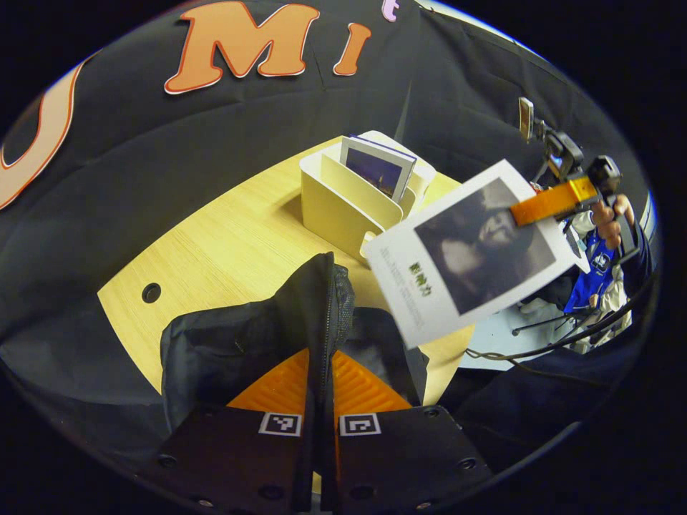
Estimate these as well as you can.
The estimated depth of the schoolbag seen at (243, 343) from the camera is 32.0 centimetres.
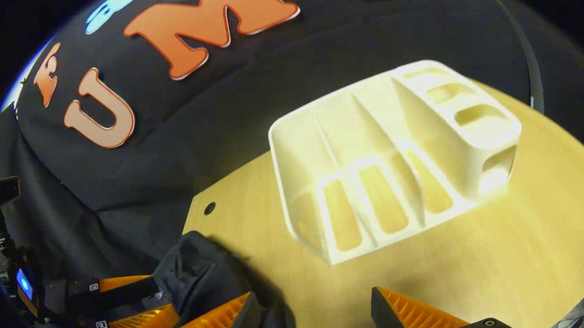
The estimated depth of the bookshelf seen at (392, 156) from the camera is 39.4 centimetres.
